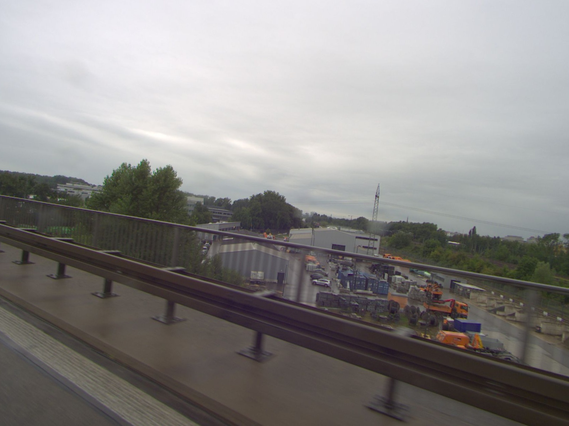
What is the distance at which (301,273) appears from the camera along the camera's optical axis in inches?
168

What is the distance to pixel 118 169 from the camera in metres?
37.4

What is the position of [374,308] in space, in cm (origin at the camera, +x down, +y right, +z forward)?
(1629, 1587, 6187)

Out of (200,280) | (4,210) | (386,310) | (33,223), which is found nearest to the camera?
(33,223)

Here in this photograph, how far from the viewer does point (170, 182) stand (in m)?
35.5

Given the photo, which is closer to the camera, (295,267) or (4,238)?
(295,267)

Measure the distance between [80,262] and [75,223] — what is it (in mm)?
2966

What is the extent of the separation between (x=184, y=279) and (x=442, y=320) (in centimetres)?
4483

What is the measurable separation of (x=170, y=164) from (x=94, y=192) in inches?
322

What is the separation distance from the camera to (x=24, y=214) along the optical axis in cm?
848

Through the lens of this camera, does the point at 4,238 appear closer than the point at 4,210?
Yes

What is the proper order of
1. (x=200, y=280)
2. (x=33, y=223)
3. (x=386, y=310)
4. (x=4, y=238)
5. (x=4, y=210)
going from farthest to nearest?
1. (x=386, y=310)
2. (x=200, y=280)
3. (x=4, y=210)
4. (x=33, y=223)
5. (x=4, y=238)

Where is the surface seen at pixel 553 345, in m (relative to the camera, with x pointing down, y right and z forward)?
(20.35, 42.68, 55.65)

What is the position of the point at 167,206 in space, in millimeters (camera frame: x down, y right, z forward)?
(-677, -11787, 35221)

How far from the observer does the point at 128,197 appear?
34.4 m

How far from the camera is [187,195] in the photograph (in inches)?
1436

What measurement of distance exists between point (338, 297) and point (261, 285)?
15.2 m

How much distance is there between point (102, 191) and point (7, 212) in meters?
31.3

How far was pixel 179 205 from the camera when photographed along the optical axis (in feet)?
115

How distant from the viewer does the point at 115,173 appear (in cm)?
3727

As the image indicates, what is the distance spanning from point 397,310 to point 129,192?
152 feet

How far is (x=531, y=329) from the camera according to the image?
64517 millimetres

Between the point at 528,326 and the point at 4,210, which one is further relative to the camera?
the point at 528,326
